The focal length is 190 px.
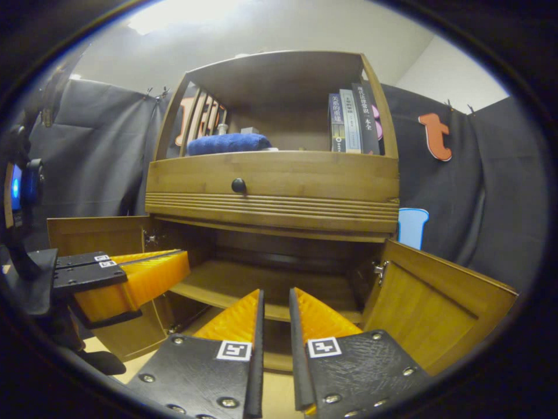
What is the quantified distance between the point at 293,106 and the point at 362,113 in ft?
1.28

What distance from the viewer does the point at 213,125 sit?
2.031 feet

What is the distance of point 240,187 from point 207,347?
0.27 metres

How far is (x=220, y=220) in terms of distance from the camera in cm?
33.0

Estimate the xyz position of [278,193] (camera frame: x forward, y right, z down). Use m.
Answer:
(0.308, 0.000, -0.030)

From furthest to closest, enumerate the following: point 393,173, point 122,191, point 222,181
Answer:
point 122,191 → point 222,181 → point 393,173

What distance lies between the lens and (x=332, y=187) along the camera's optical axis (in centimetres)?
29.3

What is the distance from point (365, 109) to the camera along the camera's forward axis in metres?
0.37

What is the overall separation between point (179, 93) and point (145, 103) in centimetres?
54.1

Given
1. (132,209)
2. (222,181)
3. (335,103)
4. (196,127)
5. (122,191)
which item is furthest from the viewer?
(132,209)

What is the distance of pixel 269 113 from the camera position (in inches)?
26.99

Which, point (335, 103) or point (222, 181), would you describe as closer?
point (222, 181)

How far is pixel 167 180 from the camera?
356mm

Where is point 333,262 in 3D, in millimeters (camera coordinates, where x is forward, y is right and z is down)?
(643, 204, 220)

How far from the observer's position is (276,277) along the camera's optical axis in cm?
55.8

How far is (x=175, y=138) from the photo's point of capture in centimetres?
69.2

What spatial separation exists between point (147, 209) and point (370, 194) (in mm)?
473

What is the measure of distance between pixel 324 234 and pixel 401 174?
0.54 metres

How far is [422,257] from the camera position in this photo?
183 mm

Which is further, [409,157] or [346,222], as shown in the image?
[409,157]

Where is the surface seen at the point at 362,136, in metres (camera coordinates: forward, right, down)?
(0.375, 0.200, -0.196)

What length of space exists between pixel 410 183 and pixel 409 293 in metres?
0.57

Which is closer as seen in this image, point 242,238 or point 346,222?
point 346,222
